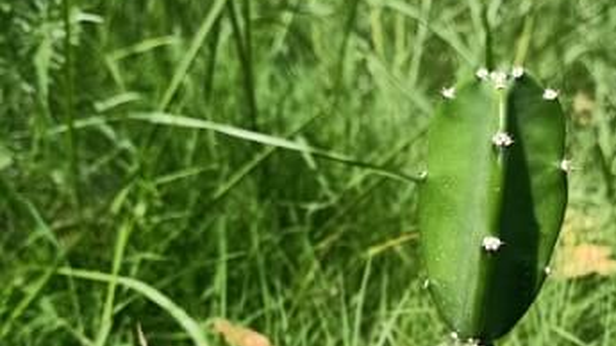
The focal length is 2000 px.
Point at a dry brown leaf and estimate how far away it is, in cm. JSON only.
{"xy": [586, 261], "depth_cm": 126.6}
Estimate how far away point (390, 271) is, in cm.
132.2
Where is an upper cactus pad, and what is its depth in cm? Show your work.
Location: (491, 202)
Endpoints: (477, 337), (506, 77)
Apparent size = √((506 − 477)² + (337 − 77)²) = 262 px
Real size ≈ 11.1 cm
Depth = focal length × real size ÷ apparent size = 2000 × 11.1 ÷ 262 = 84.7 cm
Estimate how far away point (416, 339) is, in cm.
124.9
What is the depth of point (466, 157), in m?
0.842
